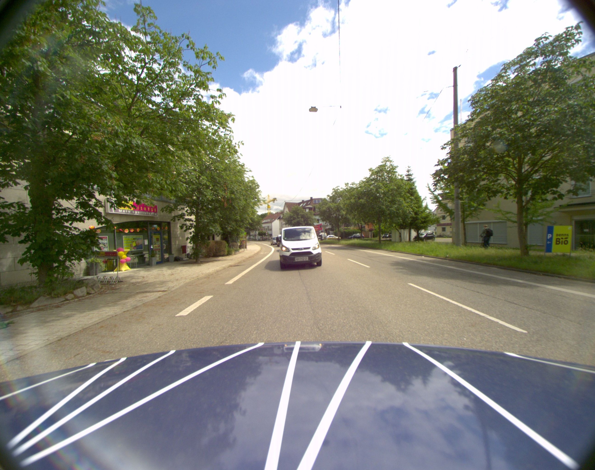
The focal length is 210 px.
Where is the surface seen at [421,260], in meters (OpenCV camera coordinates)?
(7.18, 1.36, 12.23)

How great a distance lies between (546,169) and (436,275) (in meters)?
6.68

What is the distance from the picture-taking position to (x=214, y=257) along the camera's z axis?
59.7 ft

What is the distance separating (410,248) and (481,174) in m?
8.34

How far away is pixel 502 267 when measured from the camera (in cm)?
848

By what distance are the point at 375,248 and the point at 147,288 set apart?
17.8 meters

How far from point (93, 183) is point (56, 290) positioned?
393 cm

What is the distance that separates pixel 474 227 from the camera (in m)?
20.4

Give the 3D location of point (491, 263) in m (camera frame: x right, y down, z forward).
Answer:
(8.43, 1.15, 9.13)

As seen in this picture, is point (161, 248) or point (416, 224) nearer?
point (161, 248)

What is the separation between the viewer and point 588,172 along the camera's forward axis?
6.80 metres

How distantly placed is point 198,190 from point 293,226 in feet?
145

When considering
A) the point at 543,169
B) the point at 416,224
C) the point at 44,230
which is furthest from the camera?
the point at 416,224

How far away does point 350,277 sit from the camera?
25.9 feet

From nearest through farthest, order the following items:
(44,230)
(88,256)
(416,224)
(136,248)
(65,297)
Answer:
(44,230)
(65,297)
(88,256)
(136,248)
(416,224)

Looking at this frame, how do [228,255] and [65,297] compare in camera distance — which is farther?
[228,255]

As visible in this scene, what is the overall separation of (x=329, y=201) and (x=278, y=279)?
1084 inches

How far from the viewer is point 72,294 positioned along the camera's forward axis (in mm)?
6420

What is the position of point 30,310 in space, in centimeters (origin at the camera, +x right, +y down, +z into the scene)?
(-686, 188, 535)

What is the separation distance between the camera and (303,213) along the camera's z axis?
5291 centimetres

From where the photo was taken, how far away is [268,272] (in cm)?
978

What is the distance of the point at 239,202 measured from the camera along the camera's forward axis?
16.7 metres
